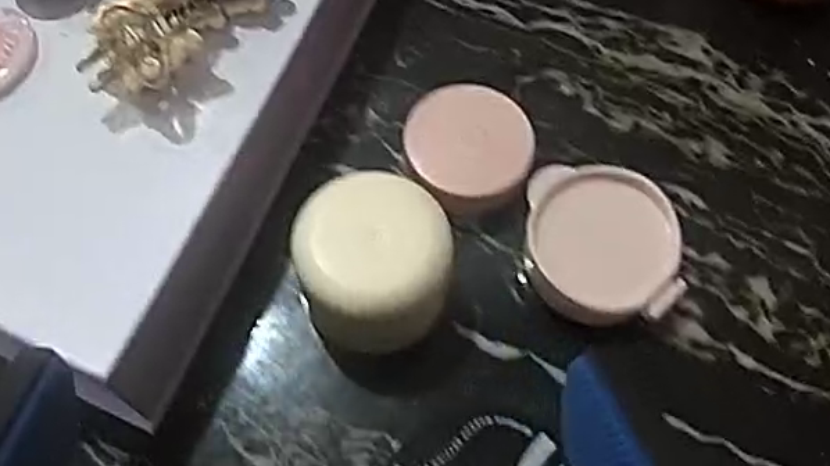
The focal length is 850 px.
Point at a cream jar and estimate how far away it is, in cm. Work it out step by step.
Position in the image: (371, 260)
Endpoints: (342, 174), (410, 349)
Span in pixels = sqrt((410 - 342)**2 + (349 - 174)**2) = 188 px
Real span ~ 6.5 cm
Depth = focal length * real span / span in pixels = 850 * 6.5 / 188 = 29.4 cm
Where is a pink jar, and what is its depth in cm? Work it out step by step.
Position in the image: (468, 149)
Endpoints: (422, 97), (519, 194)
Span in pixels = sqrt((519 - 422)**2 + (194 - 97)**2) = 137 px
Real span ~ 5.5 cm
Depth = focal length * real span / span in pixels = 850 * 5.5 / 137 = 34.1 cm
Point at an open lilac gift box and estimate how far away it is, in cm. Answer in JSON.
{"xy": [188, 285], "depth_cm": 28.3}
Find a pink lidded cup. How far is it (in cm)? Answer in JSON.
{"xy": [604, 243], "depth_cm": 29.9}
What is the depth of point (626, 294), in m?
0.286
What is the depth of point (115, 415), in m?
0.295
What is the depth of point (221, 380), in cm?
30.4
